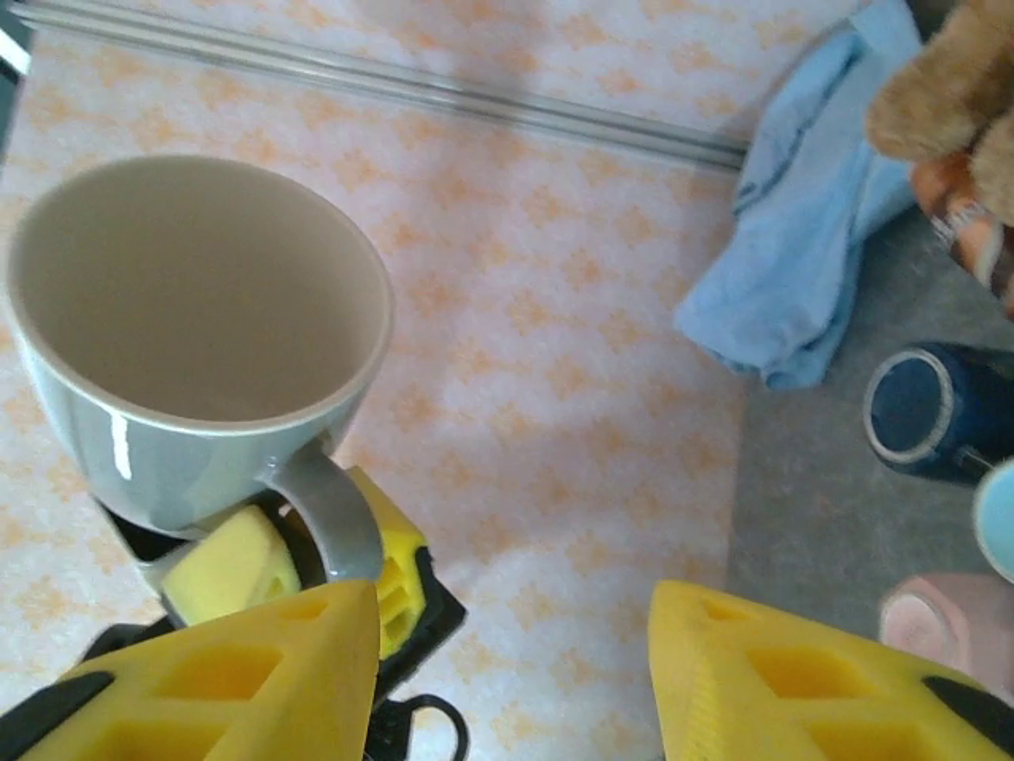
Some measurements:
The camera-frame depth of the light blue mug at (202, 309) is 18.0 cm.
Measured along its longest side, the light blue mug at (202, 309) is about 10.2 cm.
